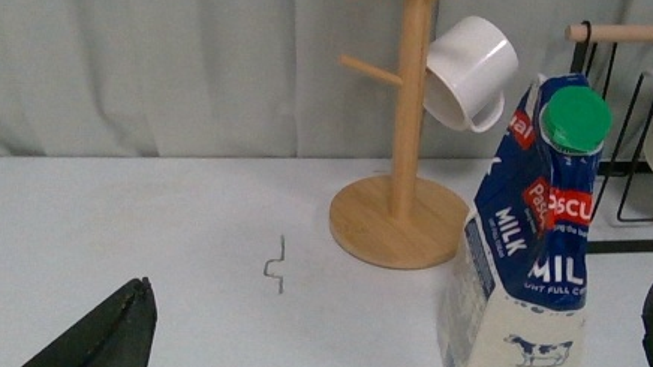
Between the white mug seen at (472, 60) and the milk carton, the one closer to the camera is the milk carton.
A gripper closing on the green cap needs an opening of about 1 in.
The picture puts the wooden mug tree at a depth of 20 in.
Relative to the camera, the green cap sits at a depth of 11 in.
